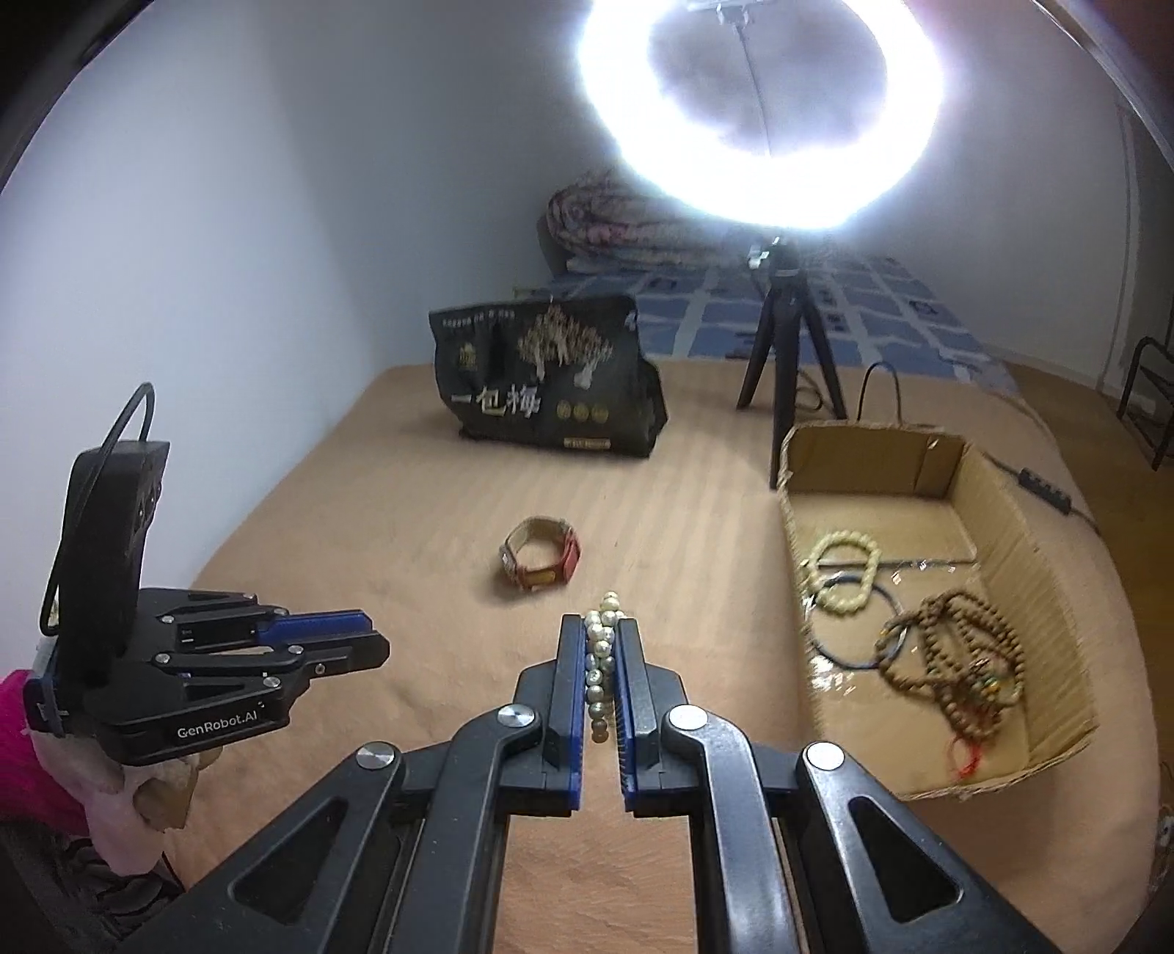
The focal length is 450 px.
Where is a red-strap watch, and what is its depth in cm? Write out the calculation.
Pixel: (536, 528)
Edges: (500, 558), (580, 545)
Size in pixels = √((580 − 500)² + (558 − 545)²) = 81 px
Actual size ≈ 5.8 cm
Distance = focal length × actual size ÷ size in pixels = 450 × 5.8 ÷ 81 = 32.2 cm
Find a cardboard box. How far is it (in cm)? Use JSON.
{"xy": [927, 494], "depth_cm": 30.4}
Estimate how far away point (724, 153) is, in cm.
24.6
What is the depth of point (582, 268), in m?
1.07
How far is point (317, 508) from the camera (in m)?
0.45
